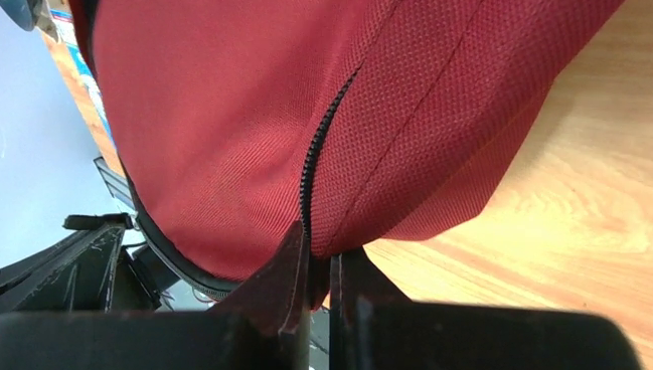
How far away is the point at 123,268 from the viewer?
484mm

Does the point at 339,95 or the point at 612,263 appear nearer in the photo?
the point at 339,95

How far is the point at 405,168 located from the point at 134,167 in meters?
0.217

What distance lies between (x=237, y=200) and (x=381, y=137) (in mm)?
98

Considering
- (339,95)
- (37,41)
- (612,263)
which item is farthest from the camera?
(37,41)

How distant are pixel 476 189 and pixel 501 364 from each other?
0.425 ft

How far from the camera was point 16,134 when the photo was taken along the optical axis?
2.118 feet

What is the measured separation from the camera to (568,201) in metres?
0.166

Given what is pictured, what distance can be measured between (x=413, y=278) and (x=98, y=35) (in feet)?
0.833

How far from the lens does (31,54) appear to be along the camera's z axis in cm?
62.8

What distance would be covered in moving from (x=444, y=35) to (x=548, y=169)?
9.4 centimetres

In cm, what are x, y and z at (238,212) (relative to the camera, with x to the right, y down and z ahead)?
(-3.8, 1.2, 18.6)

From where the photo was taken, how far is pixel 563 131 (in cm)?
15.3

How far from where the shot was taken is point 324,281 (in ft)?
0.339

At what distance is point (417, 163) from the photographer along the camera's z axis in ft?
0.343

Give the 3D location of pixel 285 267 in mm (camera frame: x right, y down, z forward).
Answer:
(-9, 19, 98)

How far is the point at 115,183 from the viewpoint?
2.379 feet

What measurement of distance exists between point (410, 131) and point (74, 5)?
11.04 inches

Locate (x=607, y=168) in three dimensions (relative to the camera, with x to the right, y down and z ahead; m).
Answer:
(0.097, -0.006, 0.149)

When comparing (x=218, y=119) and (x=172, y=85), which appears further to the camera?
(x=172, y=85)

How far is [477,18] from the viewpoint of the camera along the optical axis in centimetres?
9.4

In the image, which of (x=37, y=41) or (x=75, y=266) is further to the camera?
(x=37, y=41)

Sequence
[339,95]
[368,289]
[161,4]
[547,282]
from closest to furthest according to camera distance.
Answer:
1. [368,289]
2. [339,95]
3. [547,282]
4. [161,4]
